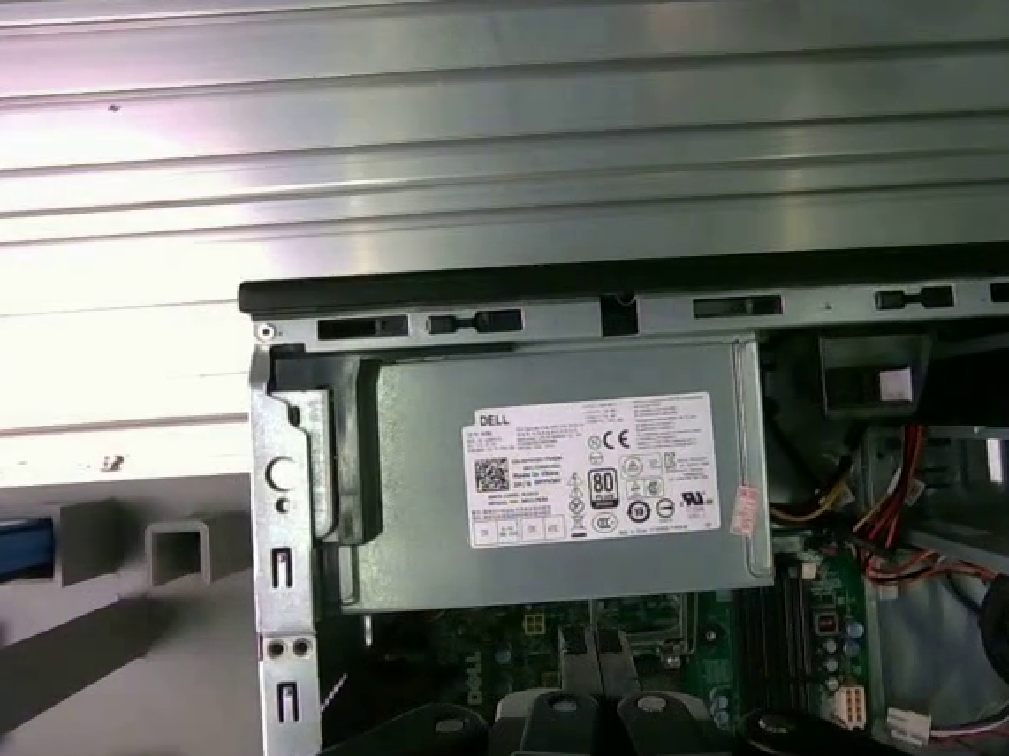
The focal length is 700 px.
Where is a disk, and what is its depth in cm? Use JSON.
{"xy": [15, 553], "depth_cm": 30.3}
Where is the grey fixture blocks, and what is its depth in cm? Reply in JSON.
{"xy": [179, 553], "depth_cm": 34.0}
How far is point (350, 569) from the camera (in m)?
0.212
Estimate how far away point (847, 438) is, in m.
0.324
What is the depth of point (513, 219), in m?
0.382
